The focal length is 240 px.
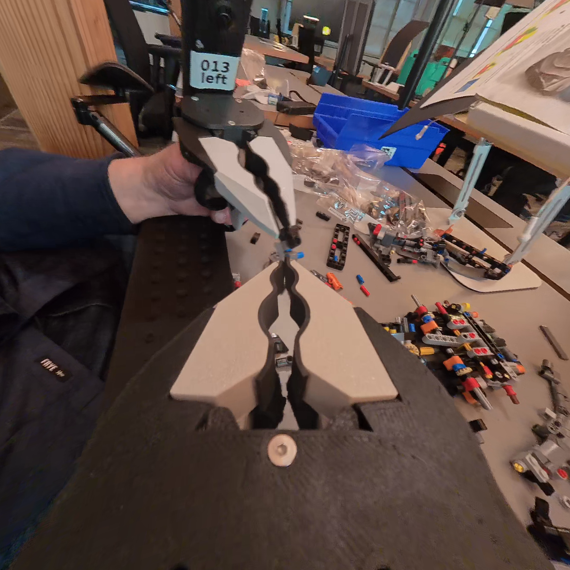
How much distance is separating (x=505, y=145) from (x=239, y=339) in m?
0.44

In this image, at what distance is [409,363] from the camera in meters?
0.07

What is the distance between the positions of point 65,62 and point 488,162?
2.24 metres

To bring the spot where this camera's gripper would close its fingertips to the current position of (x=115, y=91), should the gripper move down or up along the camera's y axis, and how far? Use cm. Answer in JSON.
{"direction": "up", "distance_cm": 37.7}

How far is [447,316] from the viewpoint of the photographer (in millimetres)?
250

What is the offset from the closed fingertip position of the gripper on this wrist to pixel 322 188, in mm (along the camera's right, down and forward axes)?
(58, -135, 218)

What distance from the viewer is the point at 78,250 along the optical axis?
0.33 metres

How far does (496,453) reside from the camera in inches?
7.80

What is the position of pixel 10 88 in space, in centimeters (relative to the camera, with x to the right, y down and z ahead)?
(-56.0, -40.0, 48.8)

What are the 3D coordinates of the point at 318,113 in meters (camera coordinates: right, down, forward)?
(0.096, -0.498, 0.693)

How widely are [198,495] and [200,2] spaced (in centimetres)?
25.1

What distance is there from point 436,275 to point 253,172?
0.30 m

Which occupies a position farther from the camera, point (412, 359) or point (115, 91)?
point (115, 91)

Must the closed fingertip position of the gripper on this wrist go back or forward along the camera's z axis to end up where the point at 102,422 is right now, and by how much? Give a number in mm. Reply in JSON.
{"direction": "back", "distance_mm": 94}

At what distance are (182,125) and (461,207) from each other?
49.3 cm

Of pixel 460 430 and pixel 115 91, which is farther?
pixel 115 91

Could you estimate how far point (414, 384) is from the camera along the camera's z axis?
6.7 cm

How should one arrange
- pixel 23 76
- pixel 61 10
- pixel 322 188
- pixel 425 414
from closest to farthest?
pixel 425 414, pixel 322 188, pixel 61 10, pixel 23 76

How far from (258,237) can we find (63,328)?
0.26 meters

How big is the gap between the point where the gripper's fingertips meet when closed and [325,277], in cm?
15.9

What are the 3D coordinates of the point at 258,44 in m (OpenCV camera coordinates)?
(-0.180, -1.612, 1.605)

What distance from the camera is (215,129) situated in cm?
19.8

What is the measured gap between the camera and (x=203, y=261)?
0.859ft

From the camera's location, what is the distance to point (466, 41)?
4.41 meters

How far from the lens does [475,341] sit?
0.24m

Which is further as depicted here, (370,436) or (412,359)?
(412,359)

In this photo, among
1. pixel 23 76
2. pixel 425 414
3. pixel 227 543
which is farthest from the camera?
pixel 23 76
